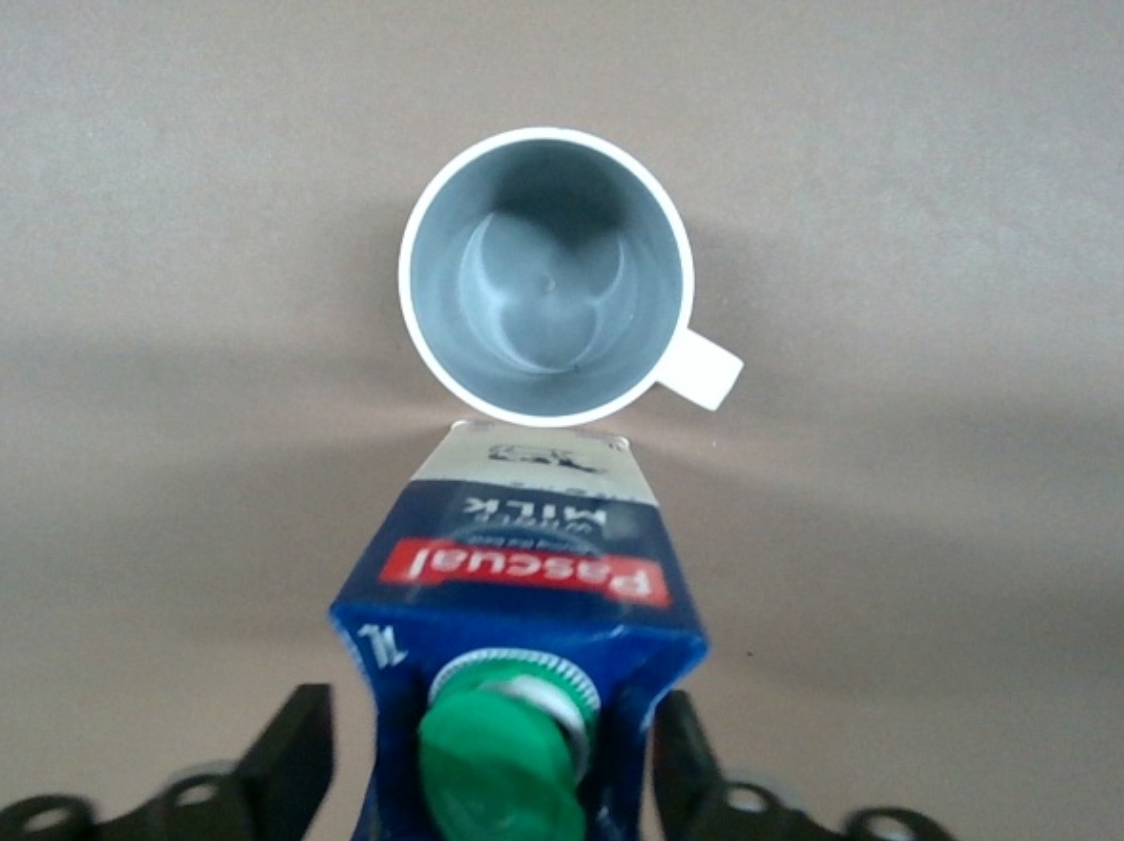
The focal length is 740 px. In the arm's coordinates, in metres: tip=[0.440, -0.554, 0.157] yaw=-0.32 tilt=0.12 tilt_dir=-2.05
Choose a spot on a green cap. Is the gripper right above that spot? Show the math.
Green cap: at (504, 780)
Going straight down, the gripper lands at: (491, 745)
Gap right in the picture ≈ 0.005 m
Gap up in the picture ≈ 0.015 m, after correcting for the viewing angle (in raw pixels, the point is below the landing spot)
Picture right, in the arm's axes = (cos(yaw), sin(yaw)) = (cos(-0.32), sin(-0.32)) = (0.949, -0.315)
Picture up, in the arm's axes = (-sin(yaw), cos(yaw)) = (0.315, 0.949)
Move = gap right × picture right + gap up × picture up = 0.005 × (0.949, -0.315) + 0.015 × (0.315, 0.949) = (0.009, 0.013) m
Goal = tip + move = (0.440, -0.554) + (0.009, 0.013) = (0.449, -0.541) m
Distance to move = √(0.009² + 0.013²) = 0.016 m
Lined up (within 0.02 m)? 0.016 < 0.02, so yes
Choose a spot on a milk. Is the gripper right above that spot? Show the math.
Milk: at (512, 611)
Going straight down, the gripper lands at: (491, 745)
Gap right in the picture ≈ 0.007 m
Gap up in the picture ≈ 0.040 m
Picture right, in the arm's axes = (cos(yaw), sin(yaw)) = (cos(-0.32), sin(-0.32)) = (0.949, -0.315)
Picture up, in the arm's axes = (-sin(yaw), cos(yaw)) = (0.315, 0.949)
Move = gap right × picture right + gap up × picture up = 0.007 × (0.949, -0.315) + 0.040 × (0.315, 0.949) = (0.019, 0.036) m
Goal = tip + move = (0.440, -0.554) + (0.019, 0.036) = (0.459, -0.518) m
Distance to move = √(0.019² + 0.036²) = 0.041 m
Lined up (within 0.02 m)? 0.041 ≥ 0.02, so no
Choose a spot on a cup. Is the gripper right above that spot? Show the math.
Cup: at (548, 277)
Going straight down, the gripper lands at: (491, 745)
Gap right in the picture ≈ 0.014 m
Gap up in the picture ≈ 0.107 m
Picture right, in the arm's axes = (cos(yaw), sin(yaw)) = (cos(-0.32), sin(-0.32)) = (0.949, -0.315)
Picture up, in the arm's axes = (-sin(yaw), cos(yaw)) = (0.315, 0.949)
Move = gap right × picture right + gap up × picture up = 0.014 × (0.949, -0.315) + 0.107 × (0.315, 0.949) = (0.047, 0.097) m
Goal = tip + move = (0.440, -0.554) + (0.047, 0.097) = (0.487, -0.457) m
Distance to move = √(0.047² + 0.097²) = 0.108 m
Lined up (within 0.02 m)? 0.108 ≥ 0.02, so no
